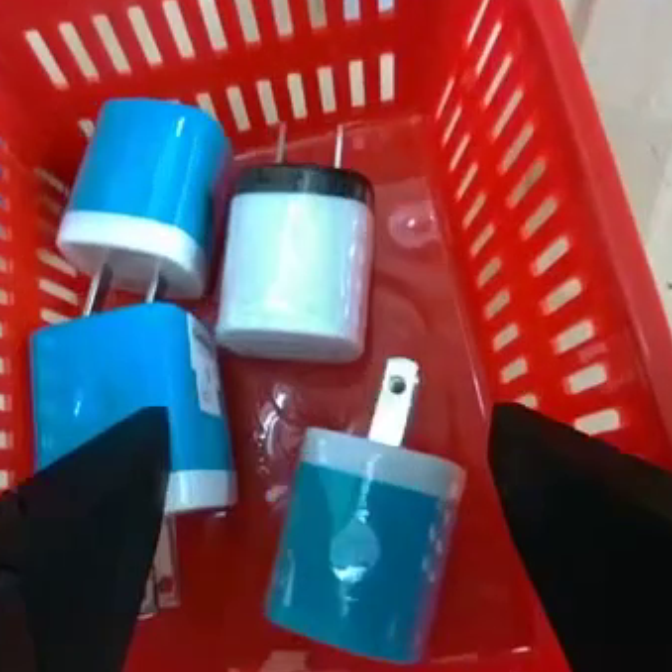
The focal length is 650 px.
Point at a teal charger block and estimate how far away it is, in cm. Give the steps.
Pixel: (121, 361)
Edges: (34, 422), (223, 401)
Size in the image = sqrt((223 - 34)^2 + (422 - 401)^2) = 190 px
Actual size ≈ 3.5 cm
Distance from the camera = focal length * actual size / size in the image = 650 * 3.5 / 190 = 12.0 cm
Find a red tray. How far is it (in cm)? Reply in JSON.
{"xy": [431, 64], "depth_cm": 14.4}
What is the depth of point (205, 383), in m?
0.123
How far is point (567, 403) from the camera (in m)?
0.109
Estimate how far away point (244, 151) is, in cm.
16.2
